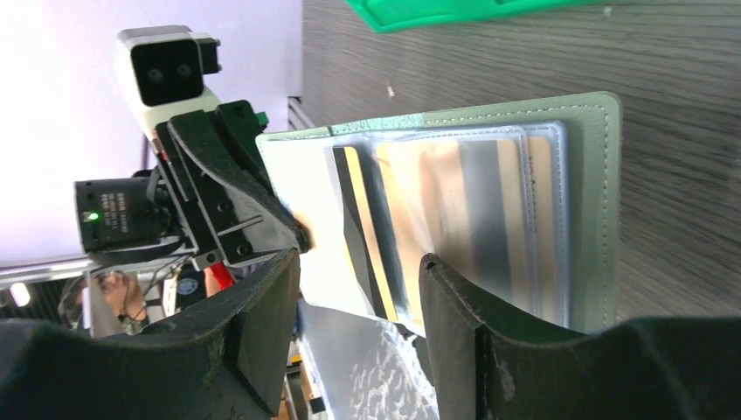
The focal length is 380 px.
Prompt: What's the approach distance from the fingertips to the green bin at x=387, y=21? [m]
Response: ~0.18 m

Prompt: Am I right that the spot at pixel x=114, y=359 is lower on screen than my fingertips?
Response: yes

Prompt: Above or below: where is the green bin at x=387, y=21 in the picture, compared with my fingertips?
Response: above

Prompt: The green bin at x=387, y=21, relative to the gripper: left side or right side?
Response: right

